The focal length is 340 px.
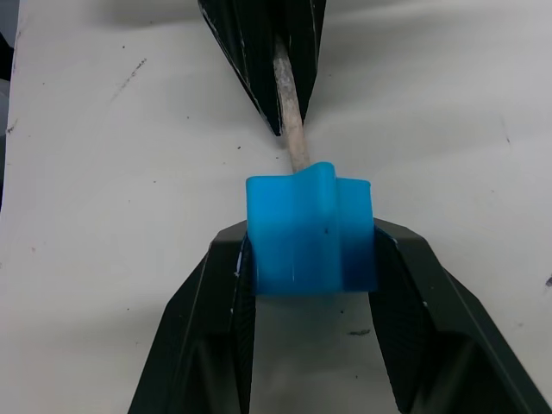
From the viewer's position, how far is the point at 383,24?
12.9cm

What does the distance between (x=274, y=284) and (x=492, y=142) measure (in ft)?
0.306

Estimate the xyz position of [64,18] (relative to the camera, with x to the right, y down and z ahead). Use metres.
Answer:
(-0.082, -0.072, 0.129)

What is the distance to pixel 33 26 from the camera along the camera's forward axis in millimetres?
127

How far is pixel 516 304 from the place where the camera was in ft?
0.317

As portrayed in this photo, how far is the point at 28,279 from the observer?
0.317 feet

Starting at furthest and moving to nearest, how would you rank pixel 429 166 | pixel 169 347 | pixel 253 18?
pixel 429 166 > pixel 253 18 > pixel 169 347

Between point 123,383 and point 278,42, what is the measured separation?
0.100 meters

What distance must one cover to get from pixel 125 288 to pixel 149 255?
0.037ft

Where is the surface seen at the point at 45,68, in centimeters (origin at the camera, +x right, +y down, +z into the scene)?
(-8.4, -4.9, 12.1)

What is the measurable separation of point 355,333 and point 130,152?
0.089 m

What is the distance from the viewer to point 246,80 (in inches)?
3.66

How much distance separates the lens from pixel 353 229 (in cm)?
8.0

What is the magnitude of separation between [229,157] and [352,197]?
0.046m

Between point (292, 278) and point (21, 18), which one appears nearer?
point (292, 278)

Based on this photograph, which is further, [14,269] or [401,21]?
[401,21]

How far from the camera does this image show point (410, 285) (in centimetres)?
6.4

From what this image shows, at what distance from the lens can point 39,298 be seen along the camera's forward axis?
9.5 centimetres

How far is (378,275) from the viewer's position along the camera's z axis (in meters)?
0.079

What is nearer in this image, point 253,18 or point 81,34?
point 253,18

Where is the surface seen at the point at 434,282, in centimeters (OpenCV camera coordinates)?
(3.1, 1.5, 6.4)

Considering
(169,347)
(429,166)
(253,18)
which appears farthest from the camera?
(429,166)

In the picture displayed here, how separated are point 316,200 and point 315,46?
0.047 metres
